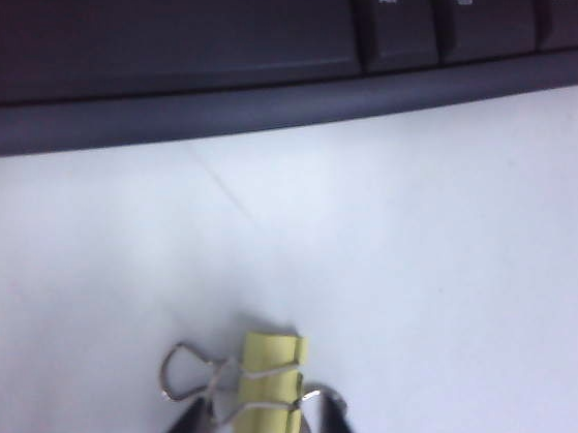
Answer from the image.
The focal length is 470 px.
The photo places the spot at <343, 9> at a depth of 117 millimetres.
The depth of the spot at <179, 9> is 109 millimetres.
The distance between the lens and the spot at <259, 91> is 116 millimetres.
